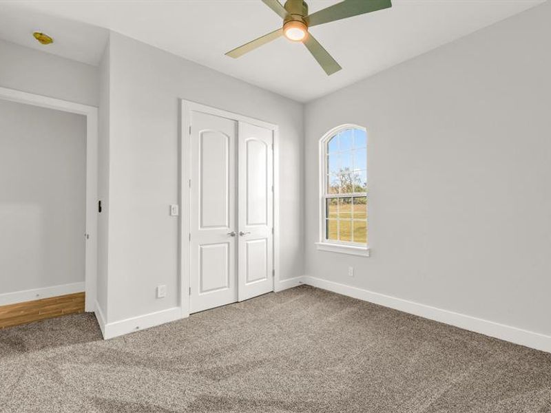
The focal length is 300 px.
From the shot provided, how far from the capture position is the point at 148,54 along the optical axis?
3225 millimetres

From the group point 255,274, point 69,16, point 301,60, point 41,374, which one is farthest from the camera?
point 255,274

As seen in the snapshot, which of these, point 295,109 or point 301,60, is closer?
point 301,60

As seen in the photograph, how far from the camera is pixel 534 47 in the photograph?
2.31 metres

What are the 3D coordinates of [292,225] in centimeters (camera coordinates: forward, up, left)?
(455, -29, -28)

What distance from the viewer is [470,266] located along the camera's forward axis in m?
2.73

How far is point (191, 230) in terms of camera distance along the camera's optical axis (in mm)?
3500

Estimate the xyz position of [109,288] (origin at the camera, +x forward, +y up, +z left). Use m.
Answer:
(2.96, -0.76, 1.51)

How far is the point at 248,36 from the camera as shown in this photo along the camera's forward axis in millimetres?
2970

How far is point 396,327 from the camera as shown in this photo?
2.88 meters

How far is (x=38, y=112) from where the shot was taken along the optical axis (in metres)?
4.34

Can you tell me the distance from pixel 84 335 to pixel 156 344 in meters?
0.77

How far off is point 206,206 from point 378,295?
233cm

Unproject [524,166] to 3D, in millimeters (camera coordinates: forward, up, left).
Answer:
(2383, 342, -2160)

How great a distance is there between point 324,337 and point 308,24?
8.29ft

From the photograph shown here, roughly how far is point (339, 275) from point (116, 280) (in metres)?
2.63

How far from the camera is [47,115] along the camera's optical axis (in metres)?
4.40

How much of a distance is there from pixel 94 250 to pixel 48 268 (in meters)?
1.30

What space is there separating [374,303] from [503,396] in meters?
1.85

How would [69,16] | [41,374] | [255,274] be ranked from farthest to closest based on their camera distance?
[255,274], [69,16], [41,374]

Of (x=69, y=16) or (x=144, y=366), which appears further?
(x=69, y=16)

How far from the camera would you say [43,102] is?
3.37 meters

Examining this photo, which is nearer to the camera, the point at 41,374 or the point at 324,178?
the point at 41,374
